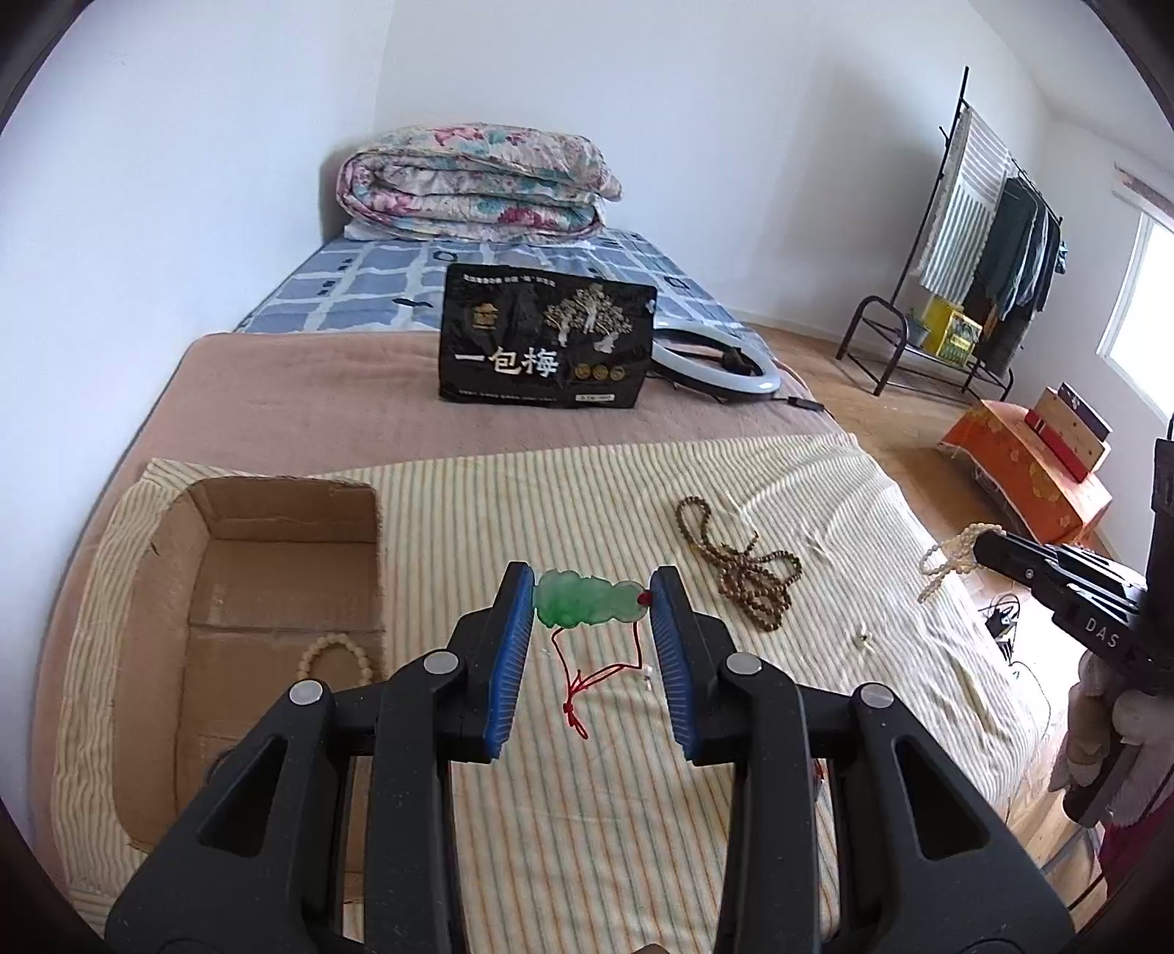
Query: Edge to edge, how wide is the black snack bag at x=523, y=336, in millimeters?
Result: 148 mm
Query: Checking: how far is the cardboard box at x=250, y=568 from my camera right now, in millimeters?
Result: 262 mm
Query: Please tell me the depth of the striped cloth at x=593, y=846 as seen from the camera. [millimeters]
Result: 191 mm
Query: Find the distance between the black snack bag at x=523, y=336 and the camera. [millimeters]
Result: 468 mm
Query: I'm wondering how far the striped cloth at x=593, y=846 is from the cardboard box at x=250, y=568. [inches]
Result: 11.8 in
